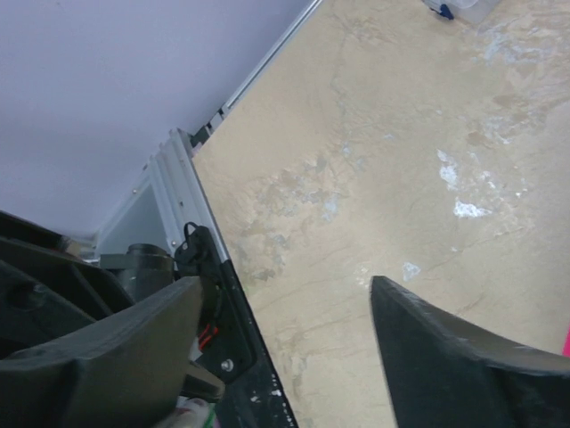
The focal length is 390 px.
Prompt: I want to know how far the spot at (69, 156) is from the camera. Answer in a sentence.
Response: The range from the camera to the spot at (69, 156) is 22.8 in.

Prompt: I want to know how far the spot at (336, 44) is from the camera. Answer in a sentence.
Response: The range from the camera to the spot at (336, 44) is 17.9 in.

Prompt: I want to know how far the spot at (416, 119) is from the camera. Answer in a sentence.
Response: The range from the camera to the spot at (416, 119) is 14.5 in.

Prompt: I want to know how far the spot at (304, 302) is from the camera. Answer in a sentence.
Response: The range from the camera to the spot at (304, 302) is 15.9 in.

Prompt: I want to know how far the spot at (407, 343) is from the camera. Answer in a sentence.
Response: The range from the camera to the spot at (407, 343) is 4.0 in.

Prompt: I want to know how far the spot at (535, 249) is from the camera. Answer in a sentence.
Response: The range from the camera to the spot at (535, 249) is 11.1 in.

